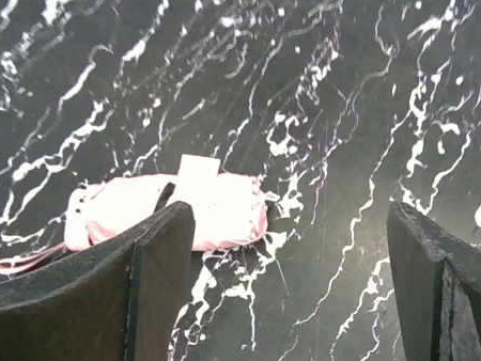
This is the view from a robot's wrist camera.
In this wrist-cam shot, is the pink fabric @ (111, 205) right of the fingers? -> no
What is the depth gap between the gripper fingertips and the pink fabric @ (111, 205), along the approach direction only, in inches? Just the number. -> 4.8
